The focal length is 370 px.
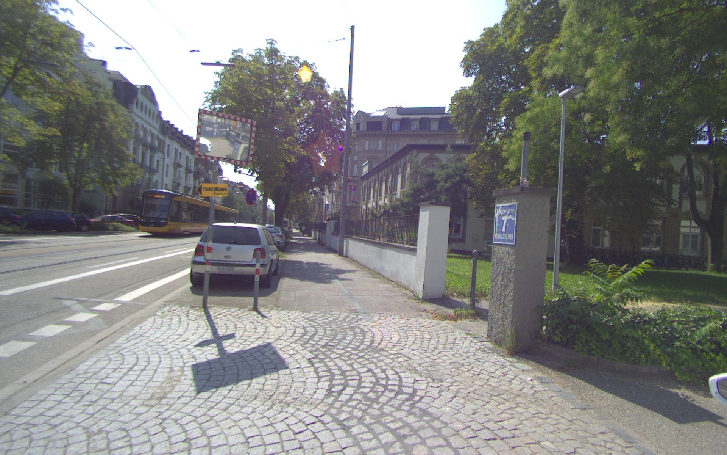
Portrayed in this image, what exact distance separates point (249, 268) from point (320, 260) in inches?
315

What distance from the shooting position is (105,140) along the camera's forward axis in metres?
29.2

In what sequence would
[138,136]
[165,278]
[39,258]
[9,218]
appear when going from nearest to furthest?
1. [165,278]
2. [39,258]
3. [9,218]
4. [138,136]

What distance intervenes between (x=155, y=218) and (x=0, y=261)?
66.6 ft

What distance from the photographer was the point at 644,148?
338 inches

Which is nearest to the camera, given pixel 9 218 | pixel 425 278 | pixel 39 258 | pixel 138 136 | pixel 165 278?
pixel 425 278

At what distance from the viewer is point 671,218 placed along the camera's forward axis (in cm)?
2424

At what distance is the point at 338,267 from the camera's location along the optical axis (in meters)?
12.3

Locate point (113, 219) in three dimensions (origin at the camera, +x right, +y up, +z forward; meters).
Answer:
(-24.07, 0.97, 35.42)

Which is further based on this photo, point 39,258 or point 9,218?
point 9,218

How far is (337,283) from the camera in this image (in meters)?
8.81

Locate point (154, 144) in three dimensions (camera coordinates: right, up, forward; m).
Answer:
(-35.05, 13.58, 61.60)

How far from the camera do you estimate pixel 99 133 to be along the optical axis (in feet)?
94.5

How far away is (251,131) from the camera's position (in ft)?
20.4

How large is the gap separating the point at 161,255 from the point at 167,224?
16855 mm

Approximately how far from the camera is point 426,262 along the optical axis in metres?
7.53

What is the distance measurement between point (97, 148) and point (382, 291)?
33.5m

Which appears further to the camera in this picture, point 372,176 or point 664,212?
point 372,176

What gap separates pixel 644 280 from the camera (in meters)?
11.5

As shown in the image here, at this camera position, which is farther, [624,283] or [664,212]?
[664,212]

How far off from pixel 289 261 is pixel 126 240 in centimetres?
1018

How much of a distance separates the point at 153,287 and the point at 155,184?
66336 millimetres

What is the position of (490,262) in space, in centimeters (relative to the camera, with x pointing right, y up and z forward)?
(166, -42, 500)
